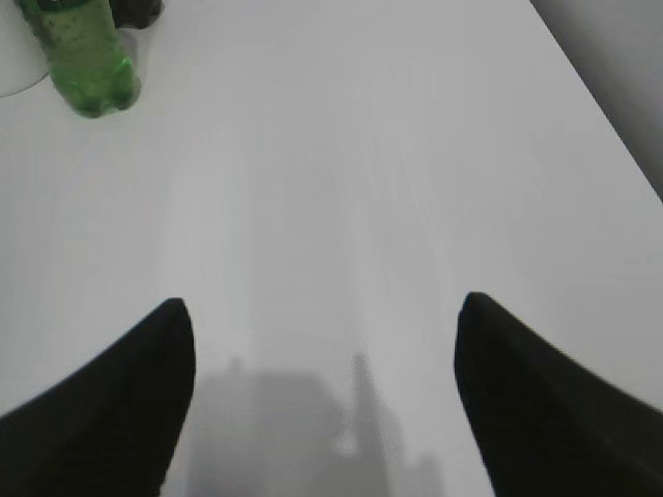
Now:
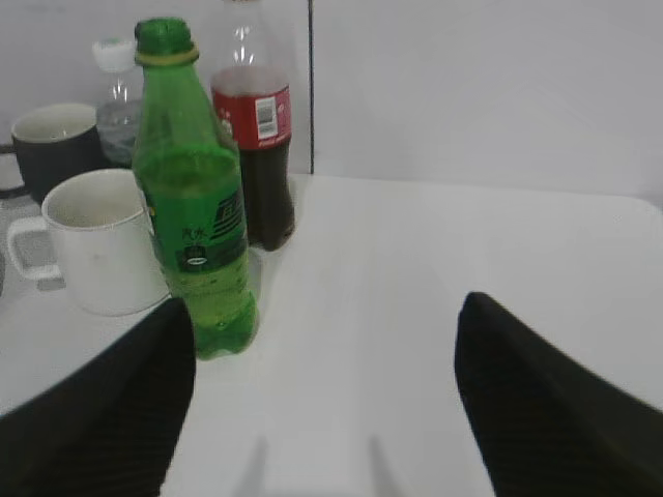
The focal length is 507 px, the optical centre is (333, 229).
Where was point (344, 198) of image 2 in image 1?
out of view
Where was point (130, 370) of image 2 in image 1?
on the gripper
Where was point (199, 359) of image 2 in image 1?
[89, 117]
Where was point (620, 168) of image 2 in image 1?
out of view
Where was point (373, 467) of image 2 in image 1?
[254, 164]
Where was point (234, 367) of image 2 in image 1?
[124, 118]
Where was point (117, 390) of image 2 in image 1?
on the gripper
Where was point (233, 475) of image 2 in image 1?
[138, 186]
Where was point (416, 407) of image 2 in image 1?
[287, 122]
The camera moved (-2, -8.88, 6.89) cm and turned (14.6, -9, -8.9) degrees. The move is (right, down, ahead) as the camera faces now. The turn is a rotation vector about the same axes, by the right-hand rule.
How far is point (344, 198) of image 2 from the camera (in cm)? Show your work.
Match in image 1: out of view, so can't triangulate
Depth by eye ≈ 48.3 cm
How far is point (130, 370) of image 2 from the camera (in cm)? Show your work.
Match in image 1: it moves with the camera, so can't triangulate
Depth by eye ≈ 8.5 cm
